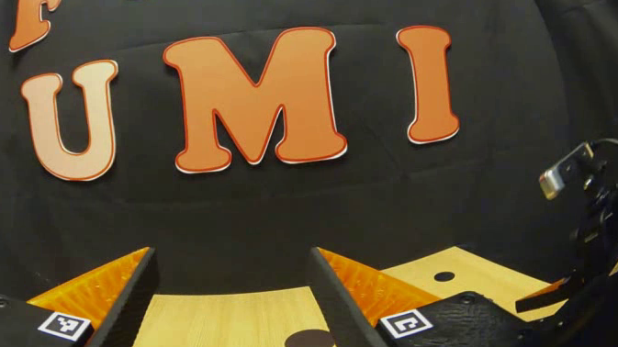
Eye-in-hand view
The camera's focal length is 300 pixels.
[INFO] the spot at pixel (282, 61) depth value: 56.2 centimeters
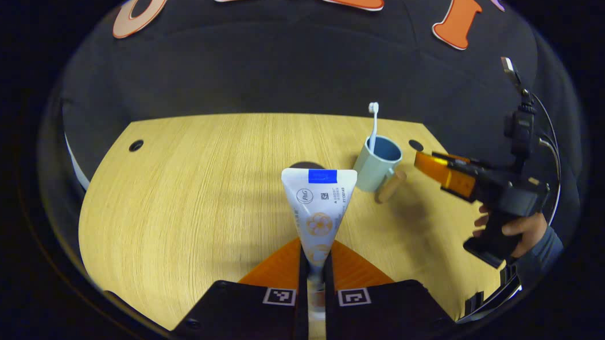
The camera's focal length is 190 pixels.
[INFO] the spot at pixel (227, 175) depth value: 35.7 centimeters
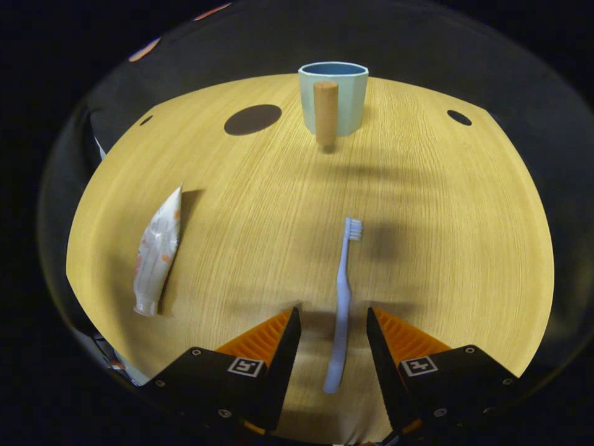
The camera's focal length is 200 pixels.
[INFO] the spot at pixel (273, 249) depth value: 16.3 centimeters
